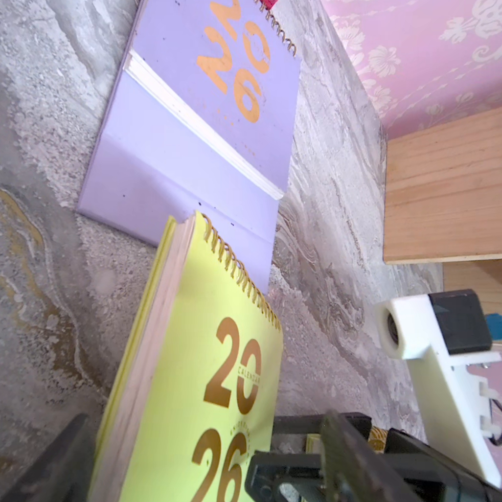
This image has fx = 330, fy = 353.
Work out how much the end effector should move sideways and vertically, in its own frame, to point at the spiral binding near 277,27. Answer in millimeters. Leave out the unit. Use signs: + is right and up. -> [59, 114]
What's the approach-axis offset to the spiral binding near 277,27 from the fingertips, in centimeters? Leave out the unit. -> 27.2
